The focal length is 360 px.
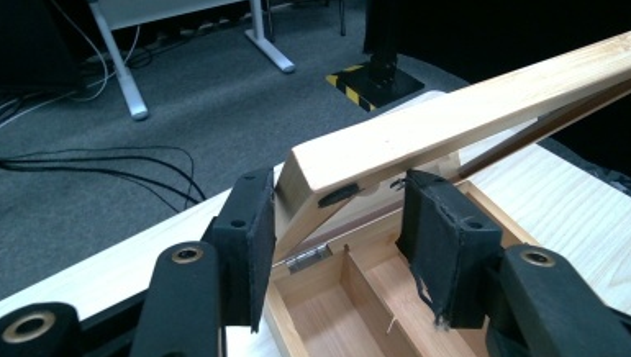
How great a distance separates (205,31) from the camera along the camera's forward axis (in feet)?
7.449

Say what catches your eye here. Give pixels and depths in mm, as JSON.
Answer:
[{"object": "lid", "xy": [472, 117], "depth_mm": 100}, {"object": "small hinge", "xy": [307, 256], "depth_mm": 303}]

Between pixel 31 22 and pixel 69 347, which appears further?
pixel 31 22

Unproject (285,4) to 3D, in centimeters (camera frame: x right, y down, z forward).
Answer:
(-22.0, -129.4, 263.1)

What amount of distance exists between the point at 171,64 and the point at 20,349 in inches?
85.41

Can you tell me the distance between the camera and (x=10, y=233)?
3.813ft

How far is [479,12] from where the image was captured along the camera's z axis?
1.269 meters

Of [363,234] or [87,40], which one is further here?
[87,40]

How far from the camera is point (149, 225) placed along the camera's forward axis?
3.894 feet

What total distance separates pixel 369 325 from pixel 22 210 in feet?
4.636

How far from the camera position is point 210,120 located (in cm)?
160.3

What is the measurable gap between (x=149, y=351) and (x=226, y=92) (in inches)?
71.83

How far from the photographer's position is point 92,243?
1136 mm

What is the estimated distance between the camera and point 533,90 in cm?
11.1

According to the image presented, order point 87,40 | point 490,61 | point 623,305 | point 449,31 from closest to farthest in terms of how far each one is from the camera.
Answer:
point 623,305 → point 490,61 → point 449,31 → point 87,40

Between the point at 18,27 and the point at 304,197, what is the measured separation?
184.7cm

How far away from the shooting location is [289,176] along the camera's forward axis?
9.5 centimetres

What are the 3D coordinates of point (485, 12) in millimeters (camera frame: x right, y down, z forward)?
(594, -581, 1245)
